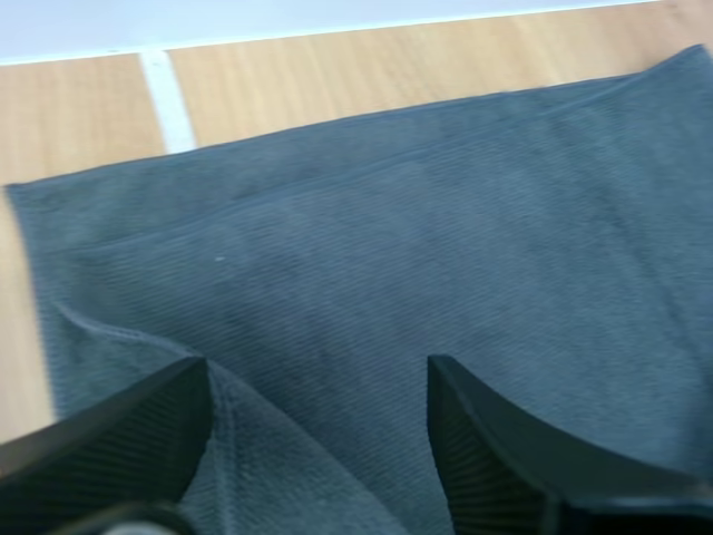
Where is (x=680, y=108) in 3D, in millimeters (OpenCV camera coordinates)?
(191, -94, 258)

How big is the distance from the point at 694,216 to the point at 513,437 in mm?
233

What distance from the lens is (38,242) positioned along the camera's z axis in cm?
16.1

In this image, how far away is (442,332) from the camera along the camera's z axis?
0.187 meters

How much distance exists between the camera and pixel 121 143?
181 millimetres

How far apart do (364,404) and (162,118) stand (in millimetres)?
149

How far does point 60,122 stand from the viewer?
17.7 cm

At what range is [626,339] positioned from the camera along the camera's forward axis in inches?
8.10

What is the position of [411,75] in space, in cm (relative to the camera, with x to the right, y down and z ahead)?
(2.5, -9.9, 22.6)

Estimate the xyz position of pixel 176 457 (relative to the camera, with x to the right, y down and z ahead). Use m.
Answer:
(-0.046, 0.048, 0.106)

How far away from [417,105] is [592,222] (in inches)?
4.24

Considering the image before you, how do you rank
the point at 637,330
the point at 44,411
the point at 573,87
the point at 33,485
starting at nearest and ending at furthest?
the point at 33,485 < the point at 44,411 < the point at 637,330 < the point at 573,87

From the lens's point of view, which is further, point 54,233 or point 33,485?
point 54,233

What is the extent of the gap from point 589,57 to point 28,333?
1.042 ft

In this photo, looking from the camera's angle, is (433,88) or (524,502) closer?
(524,502)

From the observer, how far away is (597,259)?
0.215 meters

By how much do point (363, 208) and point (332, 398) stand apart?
8.2 cm

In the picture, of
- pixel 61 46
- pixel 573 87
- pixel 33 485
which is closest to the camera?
pixel 33 485

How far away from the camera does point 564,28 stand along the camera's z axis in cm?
26.2

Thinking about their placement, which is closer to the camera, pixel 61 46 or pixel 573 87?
pixel 61 46

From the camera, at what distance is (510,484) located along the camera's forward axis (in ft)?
0.220

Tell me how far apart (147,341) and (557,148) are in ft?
0.711

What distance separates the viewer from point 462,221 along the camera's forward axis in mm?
204
